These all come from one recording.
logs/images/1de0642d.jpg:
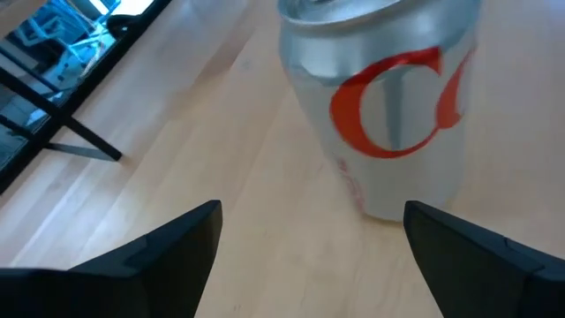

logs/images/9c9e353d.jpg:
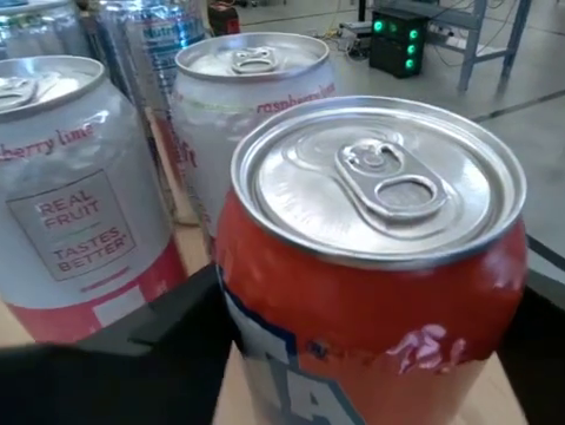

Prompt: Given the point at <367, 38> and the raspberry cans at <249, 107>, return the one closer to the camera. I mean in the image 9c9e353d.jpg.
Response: raspberry cans at <249, 107>

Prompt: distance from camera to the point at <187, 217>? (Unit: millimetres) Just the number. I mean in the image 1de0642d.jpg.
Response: 88

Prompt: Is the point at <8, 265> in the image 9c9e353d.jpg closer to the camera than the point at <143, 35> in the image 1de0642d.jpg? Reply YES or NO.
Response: YES.

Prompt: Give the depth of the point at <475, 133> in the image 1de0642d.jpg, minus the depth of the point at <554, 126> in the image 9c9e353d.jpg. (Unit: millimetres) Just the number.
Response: -2099

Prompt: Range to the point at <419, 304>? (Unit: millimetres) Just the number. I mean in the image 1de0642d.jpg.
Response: 137

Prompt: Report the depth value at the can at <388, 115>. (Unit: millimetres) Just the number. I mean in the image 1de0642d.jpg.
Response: 98

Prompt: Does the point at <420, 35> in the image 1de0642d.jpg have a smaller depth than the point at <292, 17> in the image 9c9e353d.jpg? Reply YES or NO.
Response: YES.

